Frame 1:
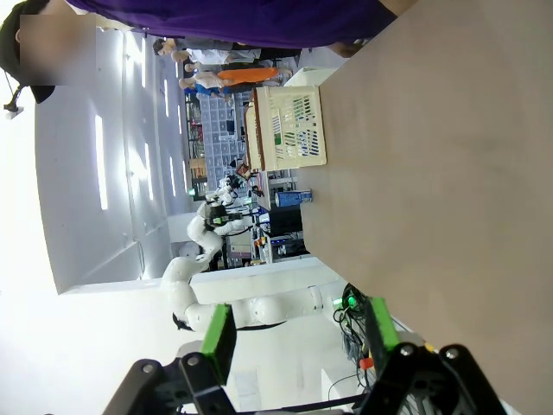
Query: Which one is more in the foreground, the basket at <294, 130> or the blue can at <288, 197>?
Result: Comparing the basket at <294, 130> and the blue can at <288, 197>, the smaller distance from the camera belongs to the basket.
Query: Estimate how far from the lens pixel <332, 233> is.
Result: The camera is separated from pixel <332, 233> by 0.925 m.
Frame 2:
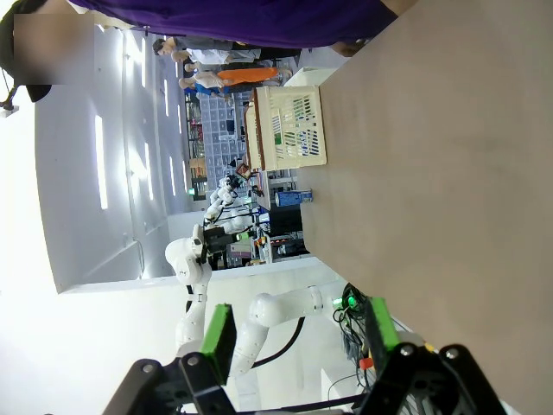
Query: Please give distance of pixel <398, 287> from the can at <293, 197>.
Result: Straight-line distance, pixel <398, 287> to the can at <293, 197>: 0.545 m.
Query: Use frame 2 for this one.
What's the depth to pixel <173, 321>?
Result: The photo places pixel <173, 321> at a depth of 1.866 m.
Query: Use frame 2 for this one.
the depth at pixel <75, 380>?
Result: Pixel <75, 380> is at a depth of 1.866 m.
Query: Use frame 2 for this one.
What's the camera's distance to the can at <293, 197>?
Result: From the lens, the can at <293, 197> is about 1.058 m away.
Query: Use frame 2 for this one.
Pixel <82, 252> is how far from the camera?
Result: In camera coordinates, pixel <82, 252> has a depth of 2.214 m.
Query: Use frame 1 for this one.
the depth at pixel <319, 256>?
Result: The depth at pixel <319, 256> is 1.088 m.
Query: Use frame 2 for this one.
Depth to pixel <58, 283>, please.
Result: Relative to the camera, pixel <58, 283> sits at a depth of 1.782 m.
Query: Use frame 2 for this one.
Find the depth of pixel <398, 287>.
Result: The depth of pixel <398, 287> is 0.585 m.
